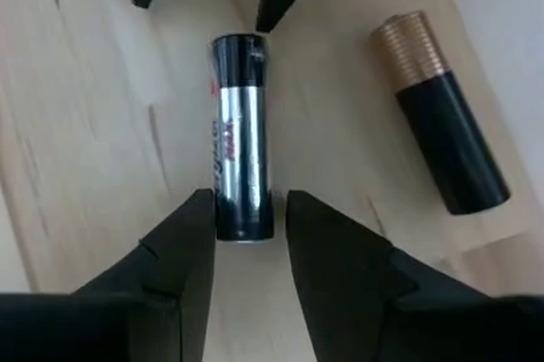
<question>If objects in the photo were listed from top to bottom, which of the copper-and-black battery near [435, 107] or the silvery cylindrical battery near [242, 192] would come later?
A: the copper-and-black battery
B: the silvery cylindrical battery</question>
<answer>B</answer>
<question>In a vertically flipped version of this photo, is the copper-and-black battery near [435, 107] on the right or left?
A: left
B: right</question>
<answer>B</answer>
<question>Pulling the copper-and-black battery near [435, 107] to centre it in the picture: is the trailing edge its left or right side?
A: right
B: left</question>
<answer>A</answer>
